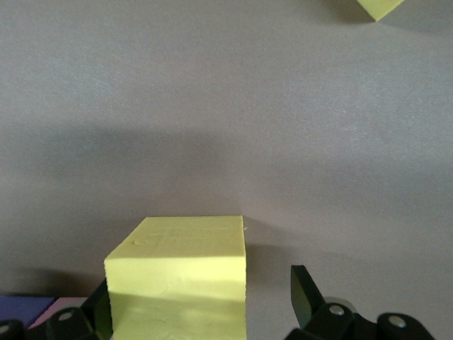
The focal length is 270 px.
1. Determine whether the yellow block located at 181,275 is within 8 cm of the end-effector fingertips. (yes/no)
Yes.
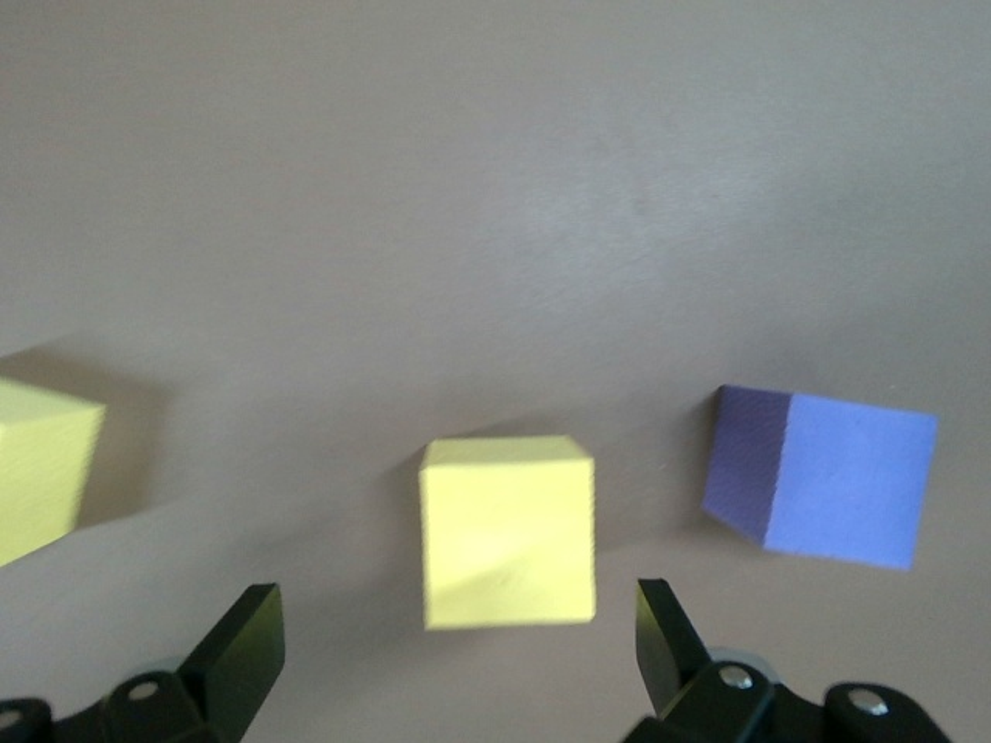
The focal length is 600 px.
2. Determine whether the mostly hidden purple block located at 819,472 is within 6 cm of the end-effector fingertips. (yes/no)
No.
